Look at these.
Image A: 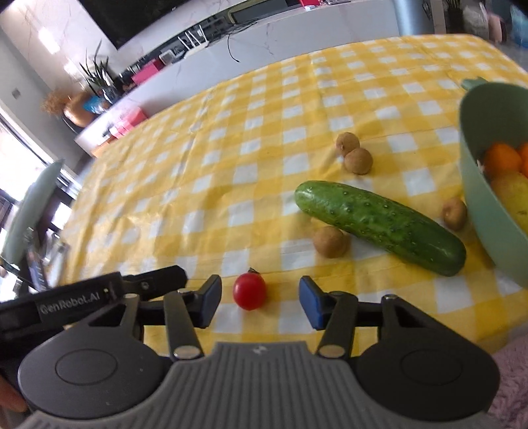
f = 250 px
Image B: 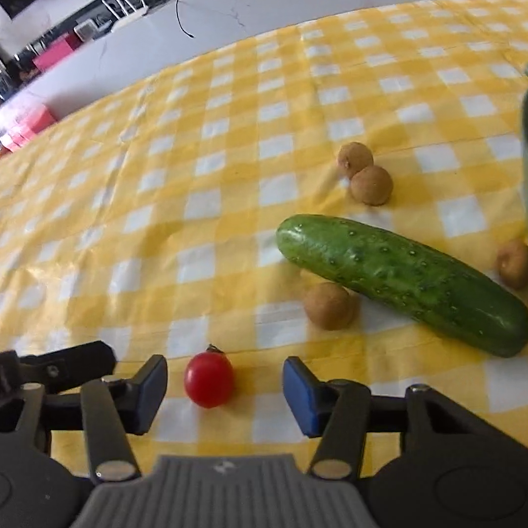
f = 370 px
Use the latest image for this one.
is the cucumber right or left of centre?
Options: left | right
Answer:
right
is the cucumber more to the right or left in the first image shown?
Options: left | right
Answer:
right
